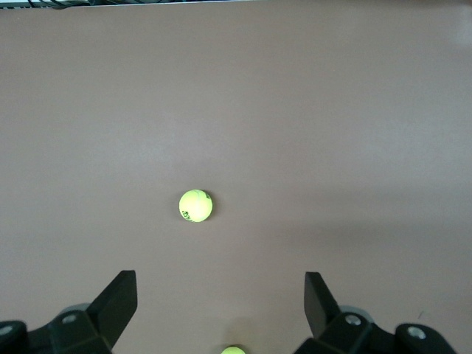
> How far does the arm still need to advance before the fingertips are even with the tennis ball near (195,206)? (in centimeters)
41.3 centimetres
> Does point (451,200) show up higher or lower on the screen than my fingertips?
higher
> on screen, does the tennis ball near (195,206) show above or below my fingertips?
above
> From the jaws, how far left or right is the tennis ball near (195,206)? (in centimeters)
left: 7.6 centimetres
